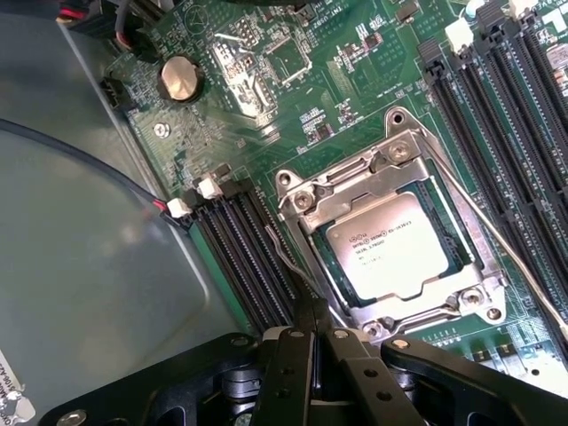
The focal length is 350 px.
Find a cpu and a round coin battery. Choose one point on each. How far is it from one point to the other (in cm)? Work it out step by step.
Cpu: pixel (392, 245), depth ≈ 15.2 cm
Round coin battery: pixel (179, 78), depth ≈ 16.8 cm
Offset in the image plane ≈ 12.6 cm
Depth offset = 16.8 - 15.2 = 1.6 cm
Straight-line distance = √(offset in the image plane² + depth offset²) = √(12.6² + 1.6²) = 12.7 cm
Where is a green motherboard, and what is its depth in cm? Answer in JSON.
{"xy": [347, 80], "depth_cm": 15.0}
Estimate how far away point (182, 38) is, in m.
0.168
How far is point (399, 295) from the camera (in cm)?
15.7
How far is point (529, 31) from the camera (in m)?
0.123
